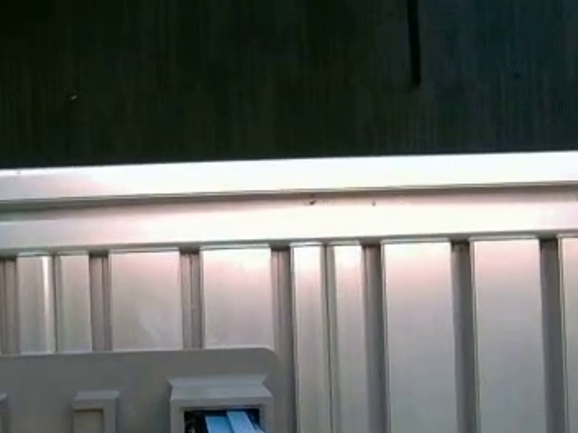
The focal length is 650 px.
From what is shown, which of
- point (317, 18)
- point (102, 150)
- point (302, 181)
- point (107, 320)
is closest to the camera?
point (107, 320)

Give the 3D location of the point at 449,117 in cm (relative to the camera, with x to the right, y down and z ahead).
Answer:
(27.1, -16.7, 118.5)

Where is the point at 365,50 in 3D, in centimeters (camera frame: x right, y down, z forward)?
(12.7, -28.2, 117.7)

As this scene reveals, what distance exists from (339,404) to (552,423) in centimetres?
9.5

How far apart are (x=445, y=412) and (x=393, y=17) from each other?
100.7 cm

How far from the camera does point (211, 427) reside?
217mm

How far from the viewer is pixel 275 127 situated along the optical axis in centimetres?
113.5

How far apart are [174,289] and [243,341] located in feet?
0.12

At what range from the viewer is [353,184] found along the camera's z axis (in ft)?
0.96

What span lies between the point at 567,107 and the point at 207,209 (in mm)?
1083

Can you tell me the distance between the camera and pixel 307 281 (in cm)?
28.5

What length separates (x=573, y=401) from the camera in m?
0.29

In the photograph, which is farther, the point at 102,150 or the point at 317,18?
the point at 317,18

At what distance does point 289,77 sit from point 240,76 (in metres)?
0.08

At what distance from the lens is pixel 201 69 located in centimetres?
113.0

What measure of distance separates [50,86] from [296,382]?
0.95 metres

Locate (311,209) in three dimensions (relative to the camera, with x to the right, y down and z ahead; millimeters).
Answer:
(9, -3, 290)

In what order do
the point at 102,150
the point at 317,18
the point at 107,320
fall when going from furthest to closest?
the point at 317,18 → the point at 102,150 → the point at 107,320

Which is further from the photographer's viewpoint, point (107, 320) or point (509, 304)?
point (509, 304)

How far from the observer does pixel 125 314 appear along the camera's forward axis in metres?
0.27

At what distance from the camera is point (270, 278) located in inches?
11.13

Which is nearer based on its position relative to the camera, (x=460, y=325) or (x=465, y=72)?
(x=460, y=325)

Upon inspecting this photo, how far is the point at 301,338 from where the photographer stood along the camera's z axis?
0.28m
